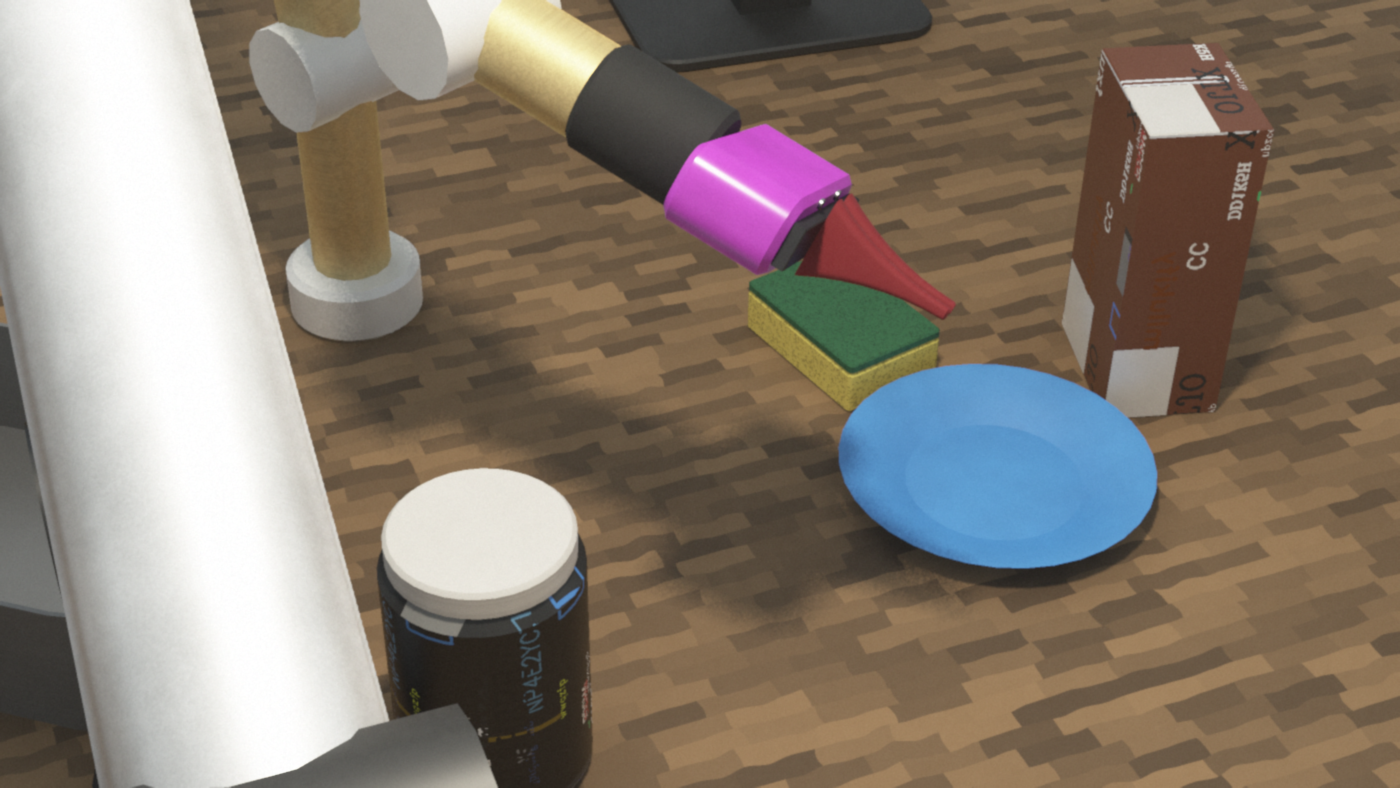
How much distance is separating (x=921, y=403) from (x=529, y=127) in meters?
0.394

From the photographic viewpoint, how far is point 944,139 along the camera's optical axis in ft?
4.585

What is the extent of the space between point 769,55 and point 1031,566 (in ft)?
1.833

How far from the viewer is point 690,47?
58.02 inches

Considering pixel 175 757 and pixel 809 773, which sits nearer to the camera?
pixel 175 757

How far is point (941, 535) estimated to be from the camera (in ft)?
3.504

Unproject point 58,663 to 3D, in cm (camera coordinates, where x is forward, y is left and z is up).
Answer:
(94.4, 29.2, -12.3)

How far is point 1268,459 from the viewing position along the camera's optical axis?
1.135 meters

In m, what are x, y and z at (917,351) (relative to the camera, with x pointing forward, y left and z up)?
(1.169, -0.123, 0.024)

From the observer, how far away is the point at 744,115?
4.658 feet

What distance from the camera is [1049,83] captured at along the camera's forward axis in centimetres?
145.8

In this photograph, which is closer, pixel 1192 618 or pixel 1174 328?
pixel 1192 618

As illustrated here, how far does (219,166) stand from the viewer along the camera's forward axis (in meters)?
0.488

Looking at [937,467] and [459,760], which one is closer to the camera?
[459,760]

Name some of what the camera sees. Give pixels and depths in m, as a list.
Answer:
- sponge [841,333]: 1.167 m
- plate [997,466]: 1.122 m

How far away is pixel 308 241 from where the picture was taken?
4.039 feet

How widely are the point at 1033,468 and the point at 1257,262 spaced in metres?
0.263

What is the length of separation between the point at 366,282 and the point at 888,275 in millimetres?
433
